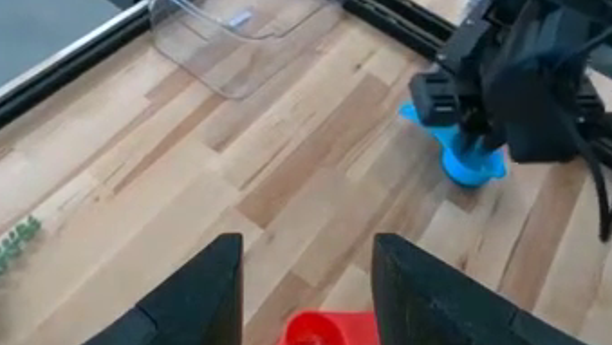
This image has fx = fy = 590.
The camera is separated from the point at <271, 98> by 27.5 inches.
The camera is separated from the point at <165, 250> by 21.5 inches.
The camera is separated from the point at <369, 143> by 27.4 inches.
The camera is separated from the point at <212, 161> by 24.5 inches.
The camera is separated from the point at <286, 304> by 21.6 inches.
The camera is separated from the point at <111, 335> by 2.6 inches.
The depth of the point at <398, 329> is 3.7 inches.
